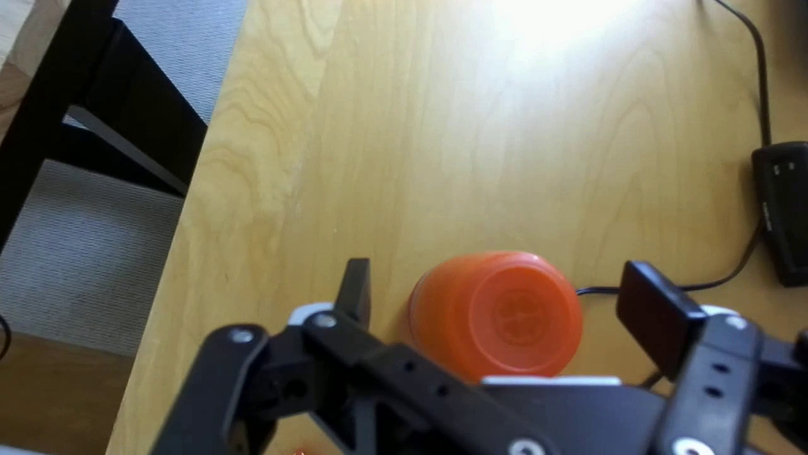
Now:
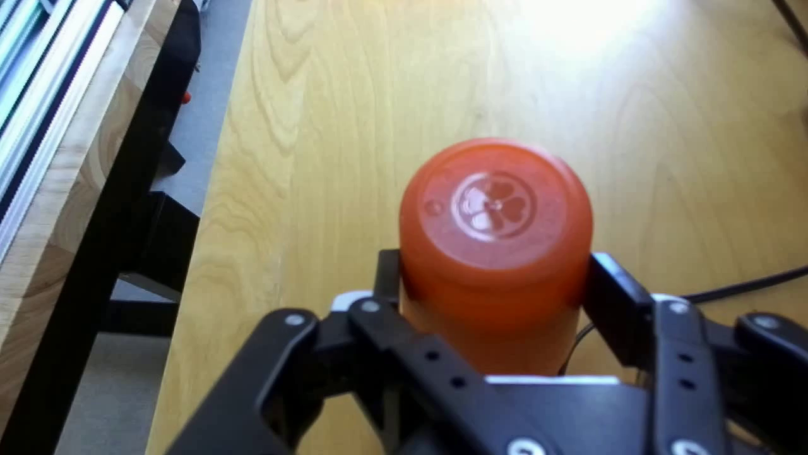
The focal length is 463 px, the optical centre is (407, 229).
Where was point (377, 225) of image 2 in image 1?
[398, 161]
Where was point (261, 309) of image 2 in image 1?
[278, 210]
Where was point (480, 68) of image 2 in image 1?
[520, 34]
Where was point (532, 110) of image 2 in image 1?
[554, 93]
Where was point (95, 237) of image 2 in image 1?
[53, 63]
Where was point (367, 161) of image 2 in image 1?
[399, 92]
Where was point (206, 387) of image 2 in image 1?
[216, 266]
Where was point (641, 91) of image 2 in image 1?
[641, 107]
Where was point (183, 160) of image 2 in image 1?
out of view
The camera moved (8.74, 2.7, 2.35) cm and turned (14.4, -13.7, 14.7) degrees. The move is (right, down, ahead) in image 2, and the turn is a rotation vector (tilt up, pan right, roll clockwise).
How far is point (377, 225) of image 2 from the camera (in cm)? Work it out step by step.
Match in image 1: (398, 161)
Lens distortion: small
Without the rotation = (398, 161) rotated by (-14.4, 13.7, -14.7) degrees = (507, 267)
Shift in x = 507 - 377 = 130 px
Pixels from centre = 507 - 407 = 100 px
Depth = (focal length * move right - pixels from centre * move ahead) / shift = (463 * 8.74 - 100 * 2.35) / 130 = (4046.62 - 235) / 130 = 3811.62 / 130 = 29.3 cm
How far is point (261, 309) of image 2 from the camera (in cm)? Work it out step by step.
Match in image 1: (278, 210)
Lens distortion: small
Without the rotation = (278, 210) rotated by (-14.4, 13.7, -14.7) degrees = (404, 345)
Shift in x = 404 - 261 = 143 px
Pixels from centre = 404 - 407 = -3 px
Depth = (focal length * move right - pixels from centre * move ahead) / shift = (463 * 8.74 - (-3) * 2.35) / 143 = (4046.62 - (-7.05)) / 143 = 4053.67 / 143 = 28.3 cm
